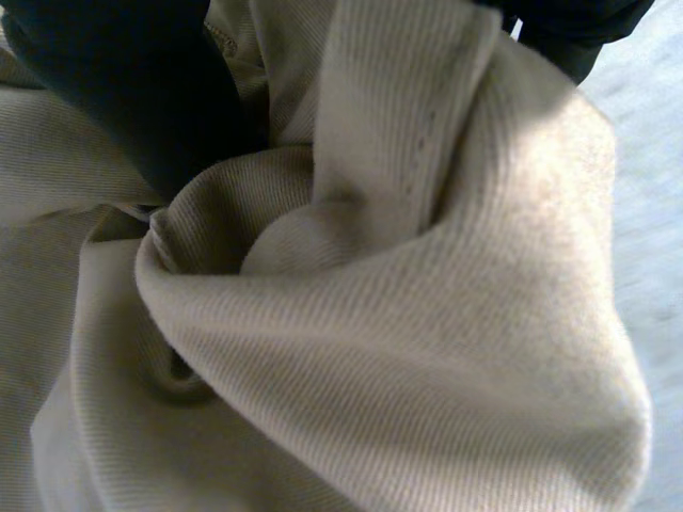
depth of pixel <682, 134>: 53.4 centimeters
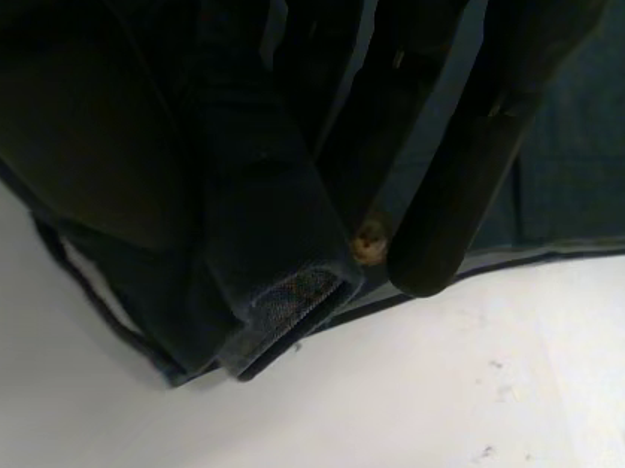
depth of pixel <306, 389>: 18.8 centimeters
